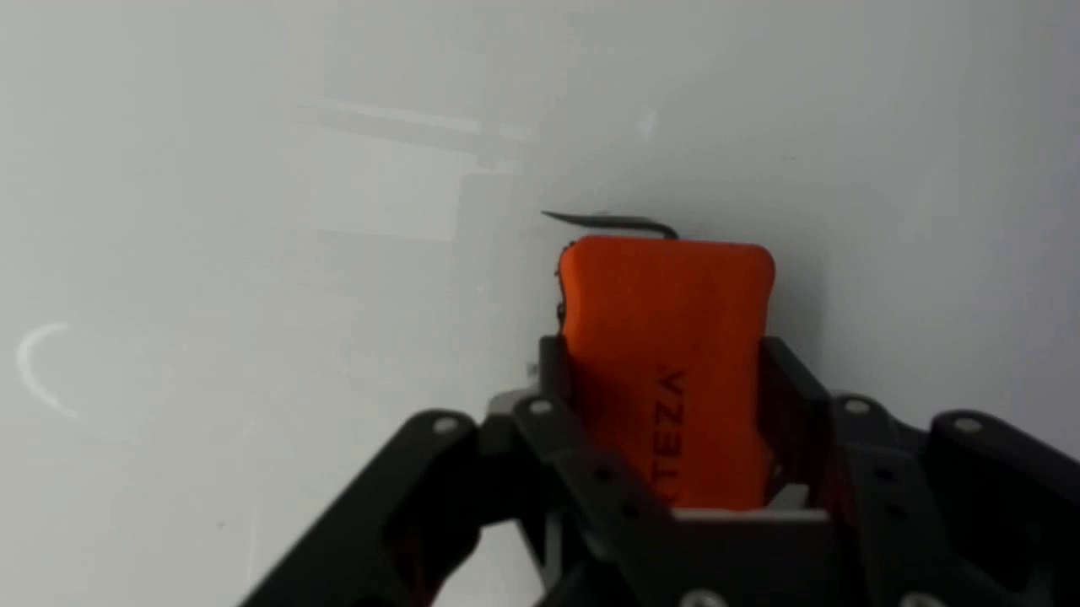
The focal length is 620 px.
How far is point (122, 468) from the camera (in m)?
0.170
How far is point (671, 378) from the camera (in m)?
0.158
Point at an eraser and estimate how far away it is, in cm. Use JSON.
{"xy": [671, 290], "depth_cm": 15.8}
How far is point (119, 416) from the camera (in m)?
0.170
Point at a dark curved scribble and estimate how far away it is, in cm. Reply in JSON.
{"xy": [612, 221], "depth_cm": 18.5}
